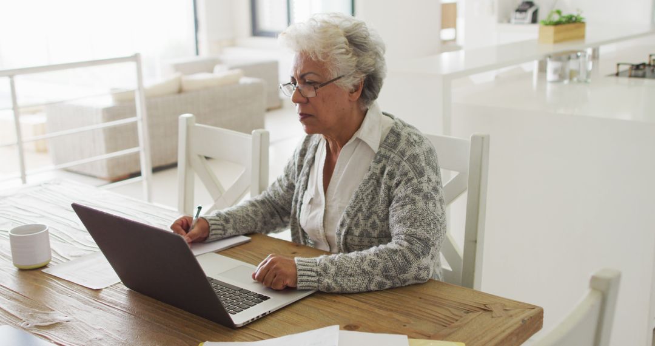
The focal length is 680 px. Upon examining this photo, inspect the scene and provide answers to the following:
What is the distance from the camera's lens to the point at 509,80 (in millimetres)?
3426

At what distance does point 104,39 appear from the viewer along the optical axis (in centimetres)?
733

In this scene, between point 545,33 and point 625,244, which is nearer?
point 625,244

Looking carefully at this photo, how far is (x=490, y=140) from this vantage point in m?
2.72

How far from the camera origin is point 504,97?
293 centimetres

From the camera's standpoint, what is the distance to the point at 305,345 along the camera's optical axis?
1.11m

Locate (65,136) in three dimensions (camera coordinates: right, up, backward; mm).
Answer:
(-1950, 269, -5055)

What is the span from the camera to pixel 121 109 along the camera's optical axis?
4664 millimetres

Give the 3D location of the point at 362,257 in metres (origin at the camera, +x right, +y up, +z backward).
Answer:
(0.07, -0.17, -1.39)

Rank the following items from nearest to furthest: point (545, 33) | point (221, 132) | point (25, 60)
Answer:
point (221, 132) → point (545, 33) → point (25, 60)

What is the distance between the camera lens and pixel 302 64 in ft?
5.16

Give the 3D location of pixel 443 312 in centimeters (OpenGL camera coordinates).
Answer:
(21, -25, -124)

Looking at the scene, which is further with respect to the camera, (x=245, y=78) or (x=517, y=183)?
(x=245, y=78)

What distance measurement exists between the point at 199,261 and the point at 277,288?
0.89ft

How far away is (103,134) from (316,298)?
3.75m

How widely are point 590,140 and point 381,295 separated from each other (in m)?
1.47

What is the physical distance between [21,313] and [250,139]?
869 mm

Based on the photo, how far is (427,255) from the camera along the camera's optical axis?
140 centimetres

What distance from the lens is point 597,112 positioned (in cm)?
253

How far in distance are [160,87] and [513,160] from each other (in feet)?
10.1

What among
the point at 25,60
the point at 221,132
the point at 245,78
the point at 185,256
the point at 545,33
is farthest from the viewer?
the point at 25,60

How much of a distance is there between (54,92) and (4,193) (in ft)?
13.5
